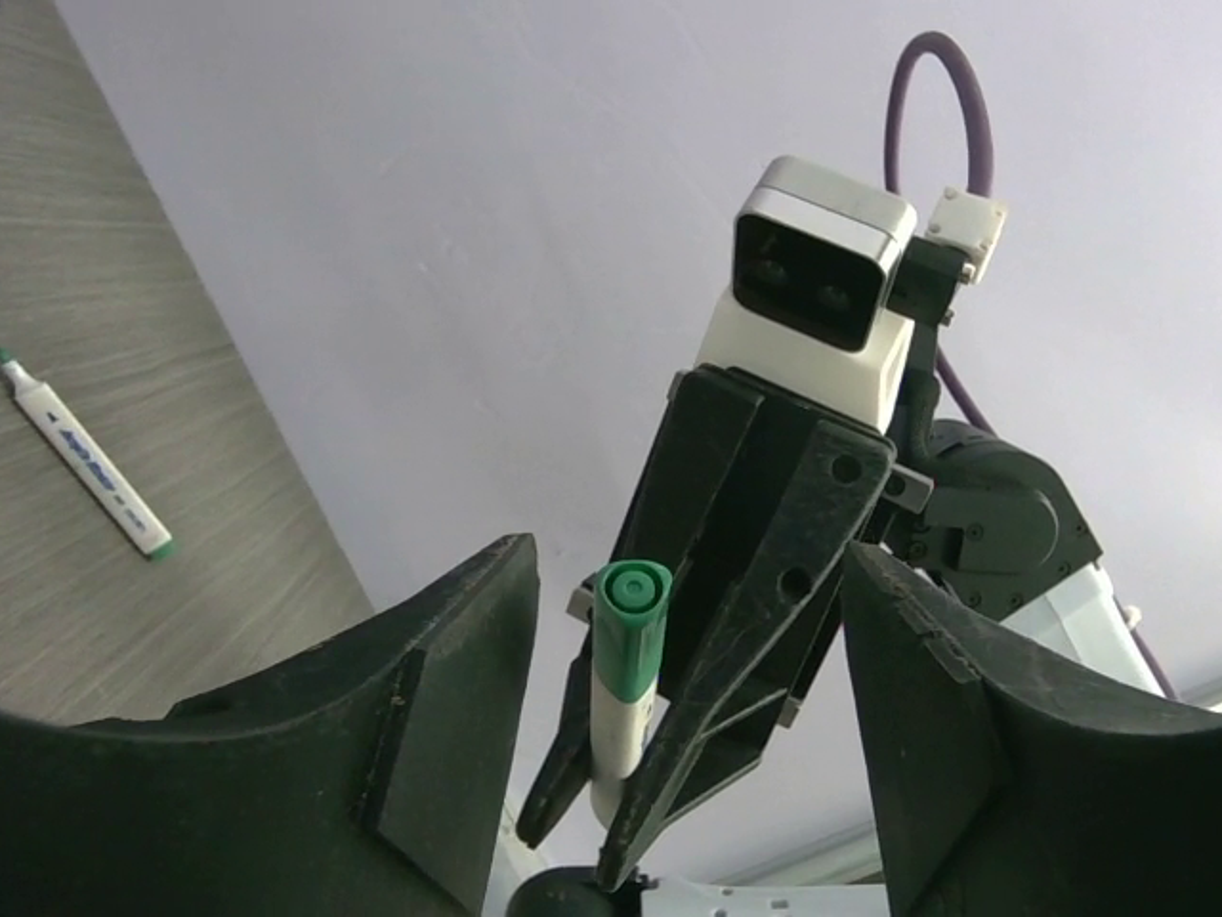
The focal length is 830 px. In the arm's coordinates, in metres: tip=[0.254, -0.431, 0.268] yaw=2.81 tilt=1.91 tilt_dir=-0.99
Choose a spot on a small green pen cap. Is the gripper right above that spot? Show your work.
Small green pen cap: at (636, 581)
Spot straight below the gripper: left of the image
Gap right in the image ≈ -0.001 m
Gap up in the image ≈ -0.019 m
Image right, in the arm's axes = (cos(yaw), sin(yaw)) = (cos(2.81), sin(2.81)) = (-0.946, 0.326)
Image up, in the arm's axes = (-sin(yaw), cos(yaw)) = (-0.326, -0.946)
Move = gap right × image right + gap up × image up = -0.001 × (-0.946, 0.326) + (-0.019) × (-0.326, -0.946) = (0.007, 0.018) m
Goal = tip + move = (0.254, -0.431) + (0.007, 0.018) = (0.261, -0.413) m
Length of the move = √(0.007² + 0.018²) = 0.019 m
Lined up (within 0.02 m)? 0.019 < 0.02, so yes
